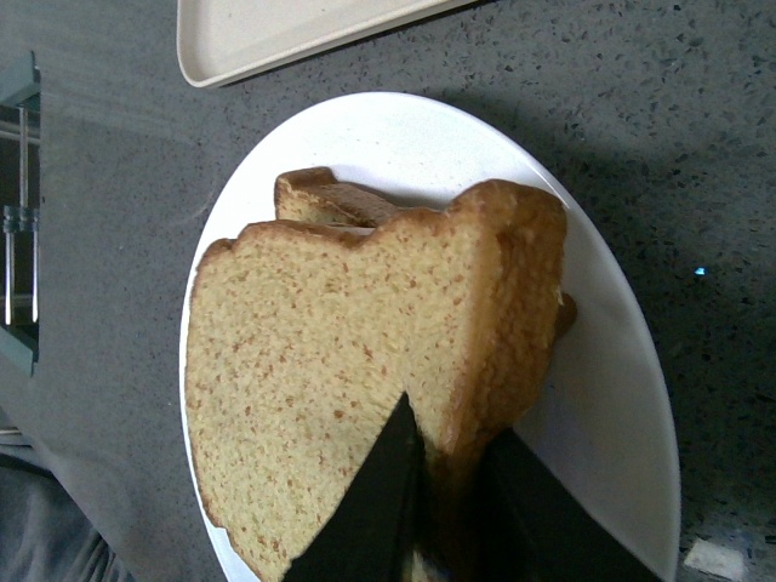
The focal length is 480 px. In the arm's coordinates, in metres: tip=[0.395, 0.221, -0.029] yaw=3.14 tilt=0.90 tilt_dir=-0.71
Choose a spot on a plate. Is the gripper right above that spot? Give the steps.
Plate: pixel (599, 427)
Where the gripper would land: (558, 374)
Gap right in the picture ≈ 0.023 m
Gap up in the picture ≈ -0.007 m
Picture right, in the arm's axes = (cos(yaw), sin(yaw)) = (cos(3.14), sin(3.14)) = (-1.000, 0.002)
Picture up, in the arm's axes = (-sin(yaw), cos(yaw)) = (-0.002, -1.000)
Move = gap right × picture right + gap up × picture up = 0.023 × (-1.000, 0.002) + (-0.007) × (-0.002, -1.000) = (-0.023, 0.007) m
New position = tip + move = (0.395, 0.221) + (-0.023, 0.007) = (0.372, 0.228) m
Length of the move = √((-0.023)² + 0.007²) = 0.024 m
Lined up (within 0.02 m)? 0.024 ≥ 0.02, so no
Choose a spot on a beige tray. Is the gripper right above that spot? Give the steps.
Beige tray: pixel (230, 39)
Where the gripper would land: (558, 374)
Gap right in the picture ≈ -0.181 m
Gap up in the picture ≈ 0.164 m
Picture right, in the arm's axes = (cos(yaw), sin(yaw)) = (cos(3.14), sin(3.14)) = (-1.000, 0.002)
Picture up, in the arm's axes = (-sin(yaw), cos(yaw)) = (-0.002, -1.000)
Move = gap right × picture right + gap up × picture up = -0.181 × (-1.000, 0.002) + 0.164 × (-0.002, -1.000) = (0.181, -0.164) m
New position = tip + move = (0.395, 0.221) + (0.181, -0.164) = (0.576, 0.057) m
Length of the move = √(0.181² + (-0.164)²) = 0.244 m
Lined up (within 0.02 m)? 0.244 ≥ 0.02, so no
